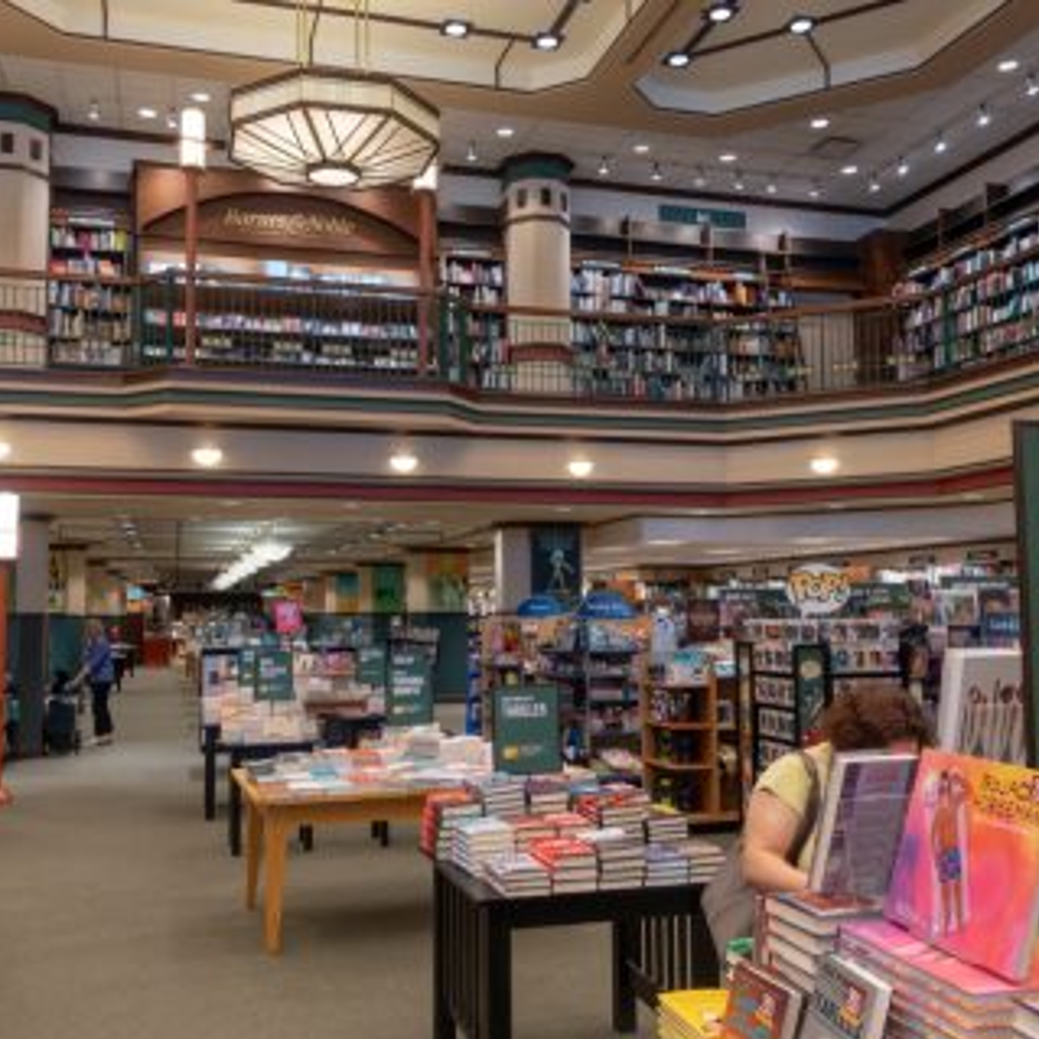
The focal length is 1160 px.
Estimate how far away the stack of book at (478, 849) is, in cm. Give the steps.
Opposite edges: (449, 853), (514, 853)
Physical span ≈ 22.1 cm
Span in the image = 514 - 449 = 65 px
Depth = focal length × physical span / span in the image = 1160 × 22.1 / 65 = 394.4 cm
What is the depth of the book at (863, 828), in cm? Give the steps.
Opposite edges: (877, 752), (842, 902)
Physical span ≈ 24.5 cm
Span in the image = √((877 - 842)² + (902 - 752)²) = 154 px
Depth = focal length × physical span / span in the image = 1160 × 24.5 / 154 = 184.5 cm
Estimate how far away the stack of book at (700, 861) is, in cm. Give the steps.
Opposite edges: (680, 850), (725, 850)
Physical span ≈ 15.2 cm
Span in the image = 725 - 680 = 45 px
Depth = focal length × physical span / span in the image = 1160 × 15.2 / 45 = 391.8 cm
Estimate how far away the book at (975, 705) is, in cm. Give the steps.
Opposite edges: (982, 647), (982, 757)
Physical span ≈ 18.9 cm
Span in the image = 757 - 647 = 110 px
Depth = focal length × physical span / span in the image = 1160 × 18.9 / 110 = 199.3 cm
